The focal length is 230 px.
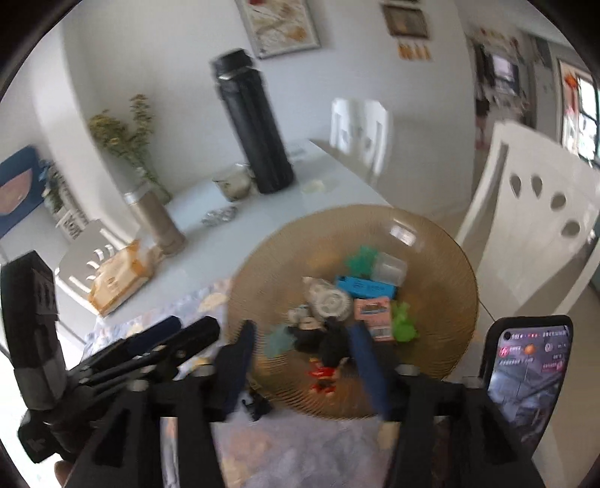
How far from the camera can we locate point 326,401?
17.5 centimetres

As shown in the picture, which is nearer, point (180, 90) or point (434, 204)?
point (180, 90)

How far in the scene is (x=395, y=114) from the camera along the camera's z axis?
0.891m

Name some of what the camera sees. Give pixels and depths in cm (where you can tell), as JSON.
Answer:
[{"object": "tall black flask", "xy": [254, 128], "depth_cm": 44.2}, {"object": "beige canister", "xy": [157, 221], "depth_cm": 44.8}, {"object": "phone", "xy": [525, 374]}, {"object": "yellow pack", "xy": [116, 277], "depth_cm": 41.1}]

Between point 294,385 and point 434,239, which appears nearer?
point 294,385

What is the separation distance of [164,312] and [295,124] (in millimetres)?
877

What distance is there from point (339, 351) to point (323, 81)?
1013mm

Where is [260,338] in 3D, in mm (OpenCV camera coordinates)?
(-47, 80, 248)

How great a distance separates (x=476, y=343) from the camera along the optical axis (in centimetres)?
20.0

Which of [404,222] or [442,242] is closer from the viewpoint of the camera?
[442,242]

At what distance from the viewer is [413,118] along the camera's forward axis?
91.2cm

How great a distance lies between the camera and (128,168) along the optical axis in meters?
0.695

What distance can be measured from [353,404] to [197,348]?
0.131 meters

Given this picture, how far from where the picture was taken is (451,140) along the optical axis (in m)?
1.023

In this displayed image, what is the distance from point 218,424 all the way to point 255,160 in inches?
21.03

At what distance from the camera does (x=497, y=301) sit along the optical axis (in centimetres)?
45.1

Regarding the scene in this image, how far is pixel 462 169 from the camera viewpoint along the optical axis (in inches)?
46.50

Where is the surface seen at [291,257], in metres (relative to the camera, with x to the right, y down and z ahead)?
(-0.016, -0.012, 0.324)
